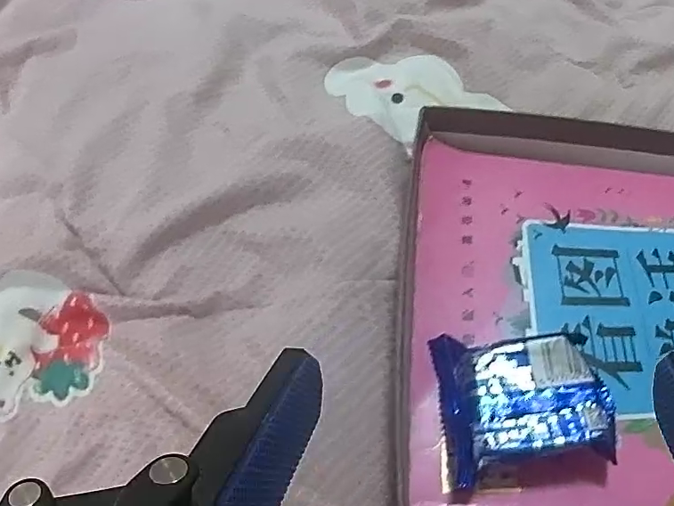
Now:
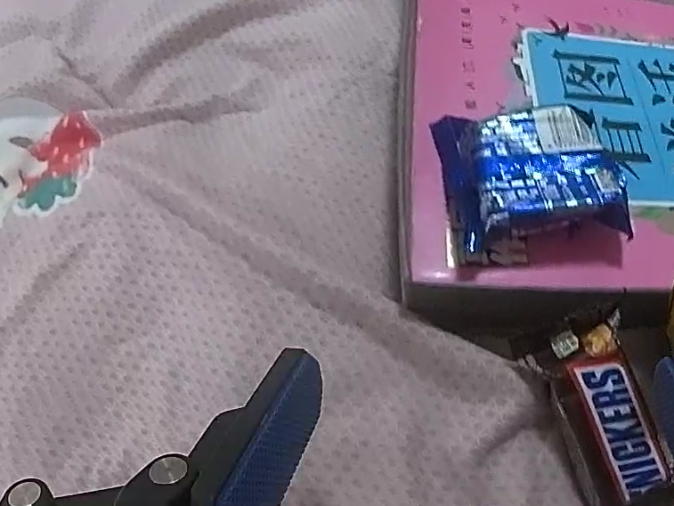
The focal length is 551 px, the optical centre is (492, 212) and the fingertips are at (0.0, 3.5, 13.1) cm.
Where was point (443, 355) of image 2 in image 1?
out of view
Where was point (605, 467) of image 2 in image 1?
out of view
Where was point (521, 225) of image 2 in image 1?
[511, 462]
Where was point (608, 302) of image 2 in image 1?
out of view
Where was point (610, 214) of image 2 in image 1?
[596, 445]
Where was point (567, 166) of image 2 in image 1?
[558, 402]
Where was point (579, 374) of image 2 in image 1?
out of view
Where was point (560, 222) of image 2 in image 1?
[548, 456]
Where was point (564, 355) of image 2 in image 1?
out of view
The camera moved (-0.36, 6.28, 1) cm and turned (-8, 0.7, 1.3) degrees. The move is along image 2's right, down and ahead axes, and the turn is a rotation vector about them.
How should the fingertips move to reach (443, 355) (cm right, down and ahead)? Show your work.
Same point in image 1: out of view, so can't triangulate
Depth ≈ 17.4 cm
Right of the camera = (x - centre x) · depth / focal length = (443 - 492) · 17.4 / 551 = -1.5 cm
Down from the camera = (y - centre y) · depth / focal length = (355 - 212) · 17.4 / 551 = 4.5 cm
Offset = (right, down, depth) - fingertips = (-1.5, 4.5, 17.4) - (0.0, 3.5, 13.1) = (-1.5, 1.0, 4.3) cm
Between the fingers? no
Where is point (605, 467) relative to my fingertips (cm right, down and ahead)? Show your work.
Same point in image 1: out of view, so can't triangulate
Depth ≈ 16.1 cm
Right of the camera ≈ 3.6 cm
Down from the camera ≈ 8.2 cm
Offset = (right, down, depth) - fingertips = (3.6, 8.2, 16.1) - (0.0, 3.5, 13.1) = (3.6, 4.7, 3.0) cm
Between the fingers? no
